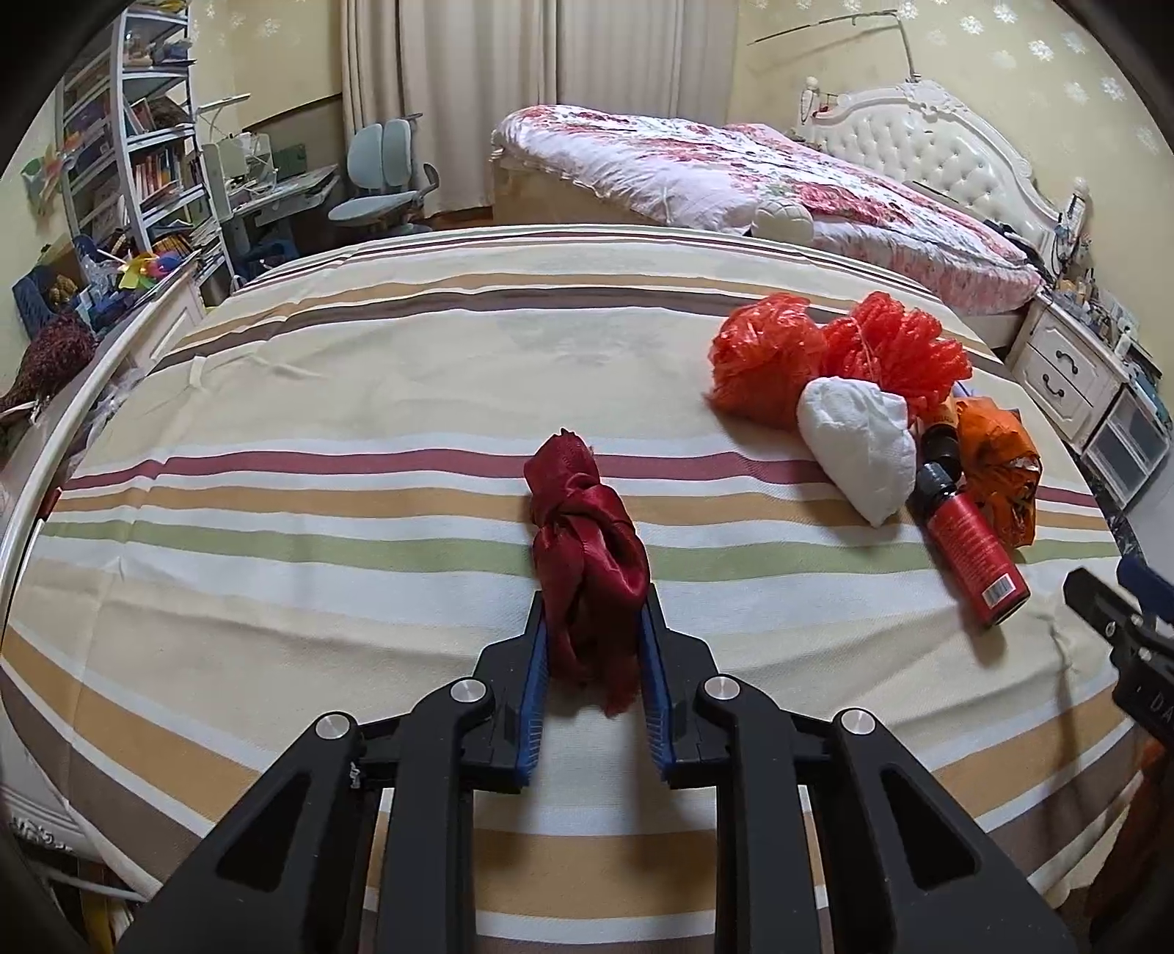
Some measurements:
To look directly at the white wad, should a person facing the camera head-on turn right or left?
left
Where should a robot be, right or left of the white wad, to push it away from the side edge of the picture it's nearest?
right
